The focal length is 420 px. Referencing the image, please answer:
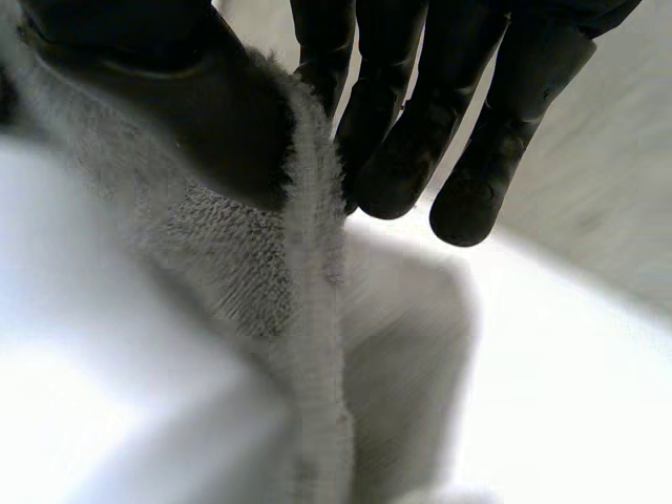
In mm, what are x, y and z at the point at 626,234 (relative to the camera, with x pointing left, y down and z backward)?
(-392, -18, -546)

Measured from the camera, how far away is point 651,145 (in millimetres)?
512

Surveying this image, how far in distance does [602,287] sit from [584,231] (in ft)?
0.261

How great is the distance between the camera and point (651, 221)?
0.528 m

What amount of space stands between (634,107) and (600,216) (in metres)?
0.142

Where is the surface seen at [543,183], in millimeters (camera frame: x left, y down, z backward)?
(-301, -93, -588)

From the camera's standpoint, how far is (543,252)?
60.3 centimetres

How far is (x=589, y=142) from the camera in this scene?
54.7cm

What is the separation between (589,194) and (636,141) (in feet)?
0.271

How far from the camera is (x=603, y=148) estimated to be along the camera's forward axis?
0.540 meters

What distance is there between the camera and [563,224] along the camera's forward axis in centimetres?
58.5

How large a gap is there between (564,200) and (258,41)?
62.5 cm

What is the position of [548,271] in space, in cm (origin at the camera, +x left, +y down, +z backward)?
(-28.6, 3.0, -54.4)

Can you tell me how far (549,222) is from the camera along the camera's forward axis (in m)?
0.594

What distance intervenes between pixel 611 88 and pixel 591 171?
10.5 cm

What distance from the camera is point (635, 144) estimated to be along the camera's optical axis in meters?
0.521

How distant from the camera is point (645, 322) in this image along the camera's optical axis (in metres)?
0.498
